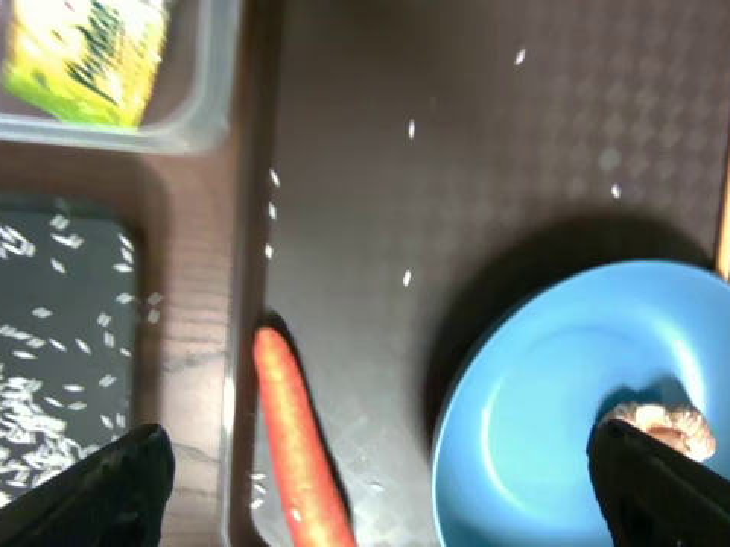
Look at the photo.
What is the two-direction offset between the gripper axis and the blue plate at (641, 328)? Right: 145 mm, down: 77 mm
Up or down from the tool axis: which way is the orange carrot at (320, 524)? Down
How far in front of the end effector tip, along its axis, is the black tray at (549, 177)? 191 mm
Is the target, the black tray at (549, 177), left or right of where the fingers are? Right
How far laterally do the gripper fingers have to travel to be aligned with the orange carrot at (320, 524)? Left: 30 mm
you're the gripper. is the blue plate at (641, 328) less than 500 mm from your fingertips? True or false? True
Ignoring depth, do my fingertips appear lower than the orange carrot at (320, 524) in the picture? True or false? False
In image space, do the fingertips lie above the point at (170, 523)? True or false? True
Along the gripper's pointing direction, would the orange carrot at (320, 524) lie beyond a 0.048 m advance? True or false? True
